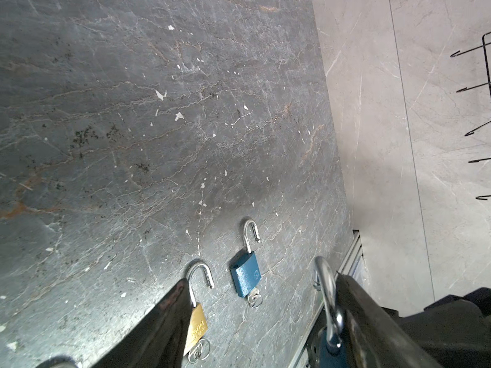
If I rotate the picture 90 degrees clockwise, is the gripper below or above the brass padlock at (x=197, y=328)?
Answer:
below
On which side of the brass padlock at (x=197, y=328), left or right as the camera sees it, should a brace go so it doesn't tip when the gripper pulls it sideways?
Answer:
right
